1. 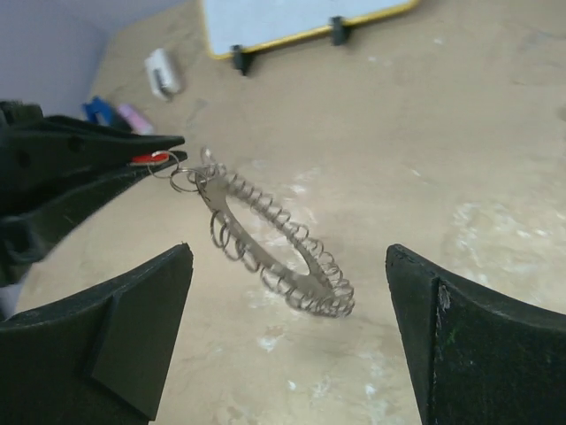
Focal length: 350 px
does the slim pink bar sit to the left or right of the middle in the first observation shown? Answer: left
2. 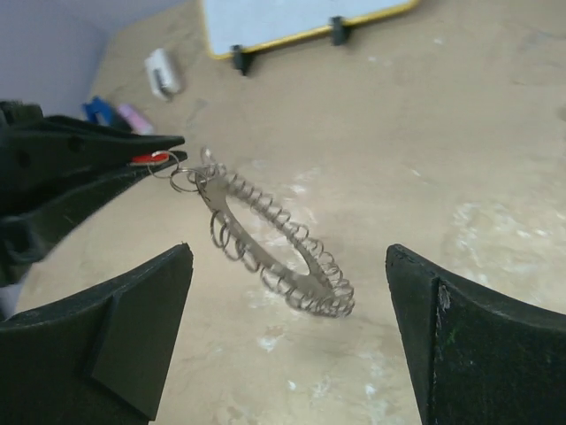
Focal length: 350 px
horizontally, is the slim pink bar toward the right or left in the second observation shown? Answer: left
